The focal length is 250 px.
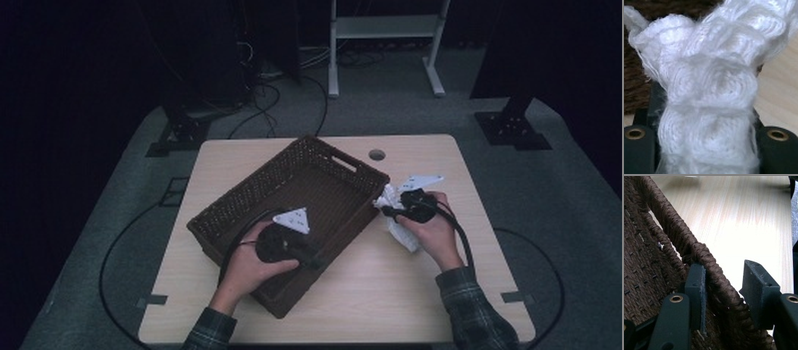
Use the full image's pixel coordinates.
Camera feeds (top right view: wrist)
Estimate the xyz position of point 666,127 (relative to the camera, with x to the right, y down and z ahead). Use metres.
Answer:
(-0.013, 0.011, 0.069)

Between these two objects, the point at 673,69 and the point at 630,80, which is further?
the point at 630,80

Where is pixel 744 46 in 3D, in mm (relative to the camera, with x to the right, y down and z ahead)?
(9, -11, 70)

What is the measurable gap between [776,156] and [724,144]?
1.5 centimetres

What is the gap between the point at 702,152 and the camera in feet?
0.208

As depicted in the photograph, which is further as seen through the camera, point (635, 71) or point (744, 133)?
point (635, 71)

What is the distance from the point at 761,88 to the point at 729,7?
137 mm

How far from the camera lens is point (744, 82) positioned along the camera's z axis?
68 mm

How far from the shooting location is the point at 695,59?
7.1cm

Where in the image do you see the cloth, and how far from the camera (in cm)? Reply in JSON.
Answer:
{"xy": [717, 71], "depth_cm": 6.8}

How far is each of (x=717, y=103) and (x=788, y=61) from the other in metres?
0.167

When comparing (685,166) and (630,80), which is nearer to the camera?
(685,166)

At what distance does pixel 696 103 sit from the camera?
0.069m

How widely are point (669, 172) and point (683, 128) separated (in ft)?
0.040

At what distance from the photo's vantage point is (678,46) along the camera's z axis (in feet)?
0.248

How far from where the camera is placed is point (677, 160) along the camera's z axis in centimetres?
6.6

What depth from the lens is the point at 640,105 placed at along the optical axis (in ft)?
0.514

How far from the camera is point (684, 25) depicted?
0.076 meters
